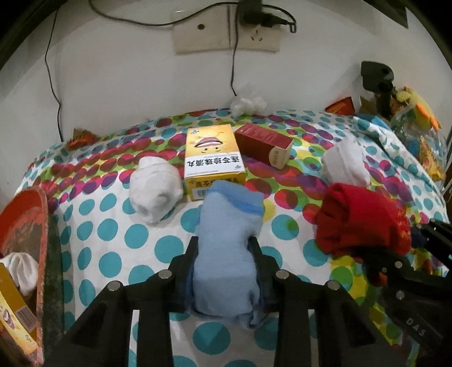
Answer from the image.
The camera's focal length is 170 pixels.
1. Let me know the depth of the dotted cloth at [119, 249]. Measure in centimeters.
12.7 centimeters
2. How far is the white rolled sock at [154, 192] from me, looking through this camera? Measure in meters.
0.126 meters
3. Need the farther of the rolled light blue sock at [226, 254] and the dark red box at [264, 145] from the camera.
the dark red box
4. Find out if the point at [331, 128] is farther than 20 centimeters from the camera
yes
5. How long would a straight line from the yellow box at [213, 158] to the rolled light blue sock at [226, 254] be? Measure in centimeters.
8.9 centimeters
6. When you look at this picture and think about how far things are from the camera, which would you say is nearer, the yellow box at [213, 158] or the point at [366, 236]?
the point at [366, 236]
